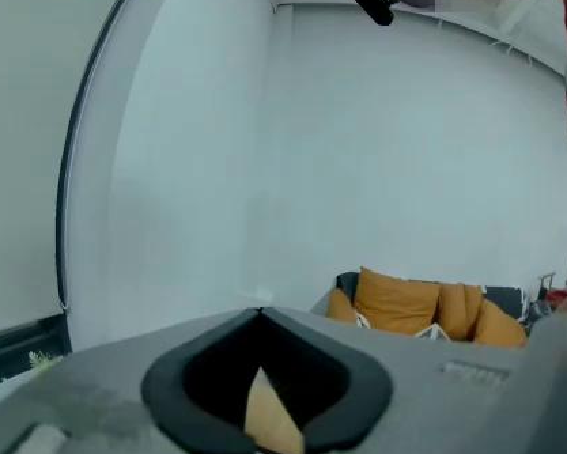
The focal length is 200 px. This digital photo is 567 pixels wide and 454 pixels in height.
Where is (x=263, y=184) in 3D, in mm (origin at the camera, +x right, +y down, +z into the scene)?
(-122, -261, 1225)

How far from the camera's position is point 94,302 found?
377mm

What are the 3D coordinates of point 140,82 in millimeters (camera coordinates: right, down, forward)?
(-319, -328, 326)

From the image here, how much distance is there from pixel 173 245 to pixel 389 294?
107.3 cm

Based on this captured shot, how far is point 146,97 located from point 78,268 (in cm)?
47.0

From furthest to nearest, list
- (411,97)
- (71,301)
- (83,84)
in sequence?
(411,97) → (71,301) → (83,84)

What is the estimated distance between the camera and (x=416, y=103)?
1095mm

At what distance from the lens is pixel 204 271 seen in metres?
0.832

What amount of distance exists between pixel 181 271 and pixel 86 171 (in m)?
0.447

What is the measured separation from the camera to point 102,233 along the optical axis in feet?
1.153

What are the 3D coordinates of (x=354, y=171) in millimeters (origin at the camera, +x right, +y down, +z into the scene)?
(429, -321, 1189)

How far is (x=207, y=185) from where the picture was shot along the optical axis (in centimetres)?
73.2

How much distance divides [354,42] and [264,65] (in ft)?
2.184

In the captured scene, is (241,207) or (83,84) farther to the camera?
(241,207)

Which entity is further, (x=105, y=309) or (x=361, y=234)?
(x=361, y=234)

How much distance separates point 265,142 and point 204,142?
60.9 cm

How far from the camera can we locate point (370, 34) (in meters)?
1.048

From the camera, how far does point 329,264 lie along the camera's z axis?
4.159 feet

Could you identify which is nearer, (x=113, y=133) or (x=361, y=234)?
(x=113, y=133)

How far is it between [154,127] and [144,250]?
33.1 cm

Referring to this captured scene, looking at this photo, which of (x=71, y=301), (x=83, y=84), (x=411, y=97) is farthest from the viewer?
(x=411, y=97)

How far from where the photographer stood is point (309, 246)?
4.153 feet

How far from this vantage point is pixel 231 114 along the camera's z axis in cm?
80.5
